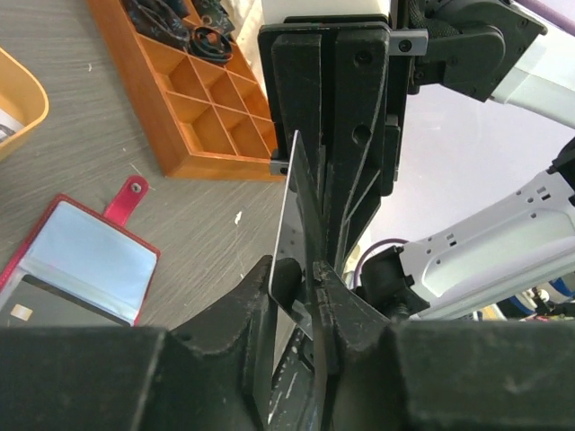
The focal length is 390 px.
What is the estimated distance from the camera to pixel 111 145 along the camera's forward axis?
413 millimetres

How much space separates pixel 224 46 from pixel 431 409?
637 mm

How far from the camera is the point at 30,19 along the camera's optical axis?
0.415 metres

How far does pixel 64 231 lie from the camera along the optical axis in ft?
1.031

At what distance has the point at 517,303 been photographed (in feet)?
4.254

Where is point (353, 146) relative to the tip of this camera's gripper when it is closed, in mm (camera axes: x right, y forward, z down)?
(28, 27, -50)

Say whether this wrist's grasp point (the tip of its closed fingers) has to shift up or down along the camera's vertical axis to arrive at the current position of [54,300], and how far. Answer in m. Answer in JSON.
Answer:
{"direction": "down", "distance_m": 0.042}

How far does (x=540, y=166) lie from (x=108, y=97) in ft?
2.278

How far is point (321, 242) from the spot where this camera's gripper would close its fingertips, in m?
0.020

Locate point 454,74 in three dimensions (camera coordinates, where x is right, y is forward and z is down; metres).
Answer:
(0.107, 0.244, -0.090)

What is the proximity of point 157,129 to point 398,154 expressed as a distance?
322 millimetres

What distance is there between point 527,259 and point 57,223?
763 millimetres

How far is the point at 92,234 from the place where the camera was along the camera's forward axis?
0.330m

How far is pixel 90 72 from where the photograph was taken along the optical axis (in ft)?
1.457

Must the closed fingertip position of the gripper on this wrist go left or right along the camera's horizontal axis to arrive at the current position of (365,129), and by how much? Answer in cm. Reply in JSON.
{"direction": "right", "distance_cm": 3.3}

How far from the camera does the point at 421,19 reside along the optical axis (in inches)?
9.11

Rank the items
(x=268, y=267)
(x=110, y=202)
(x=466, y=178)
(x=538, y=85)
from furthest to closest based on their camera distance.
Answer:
(x=466, y=178) → (x=110, y=202) → (x=538, y=85) → (x=268, y=267)

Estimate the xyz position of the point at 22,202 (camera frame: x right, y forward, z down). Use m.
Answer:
(-0.208, 0.308, -0.010)

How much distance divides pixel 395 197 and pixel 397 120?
60.1 cm

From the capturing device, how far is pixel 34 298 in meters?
0.270

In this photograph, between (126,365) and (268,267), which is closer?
(126,365)

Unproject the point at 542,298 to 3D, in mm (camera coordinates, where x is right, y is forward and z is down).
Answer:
(832, 1229, 271)

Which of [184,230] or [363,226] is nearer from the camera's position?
[363,226]

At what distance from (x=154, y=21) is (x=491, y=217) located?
1.524 feet

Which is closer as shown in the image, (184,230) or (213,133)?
(184,230)

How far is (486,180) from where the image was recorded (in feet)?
2.353

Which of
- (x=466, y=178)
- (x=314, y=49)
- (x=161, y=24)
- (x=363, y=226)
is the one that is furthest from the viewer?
(x=466, y=178)
